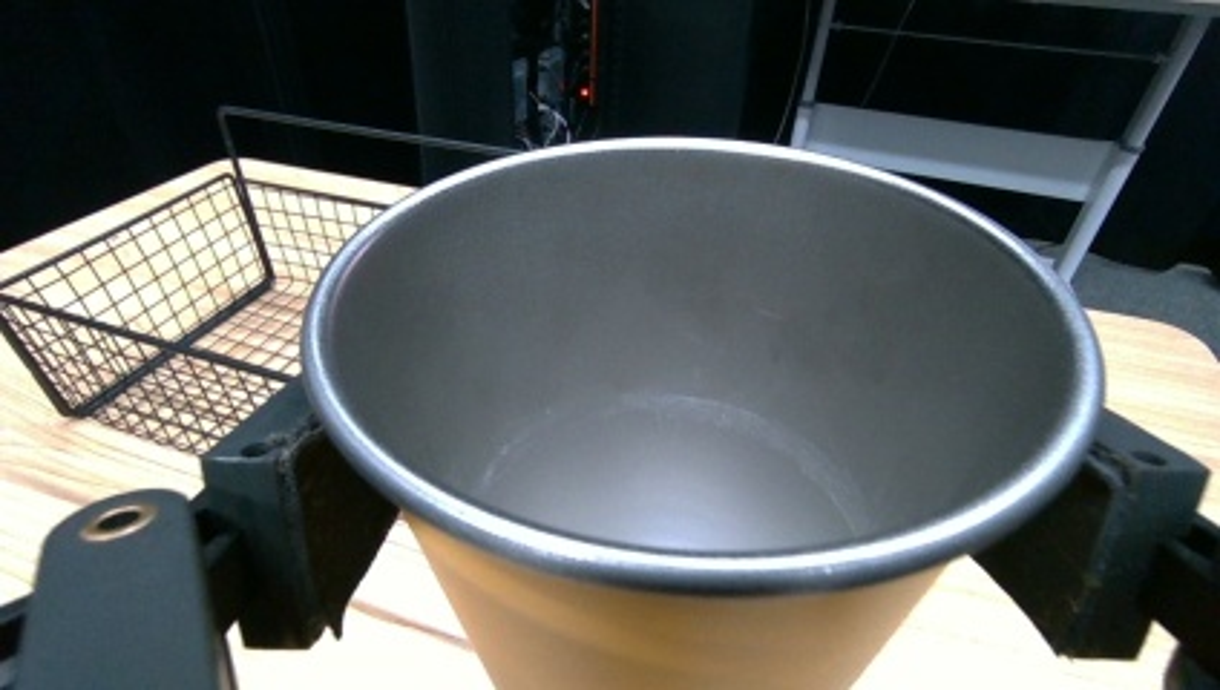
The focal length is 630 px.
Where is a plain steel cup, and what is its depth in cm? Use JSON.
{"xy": [706, 372], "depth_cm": 13.2}
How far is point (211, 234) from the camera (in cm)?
47.7
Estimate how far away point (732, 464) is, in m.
0.127
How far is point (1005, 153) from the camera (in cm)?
151.5
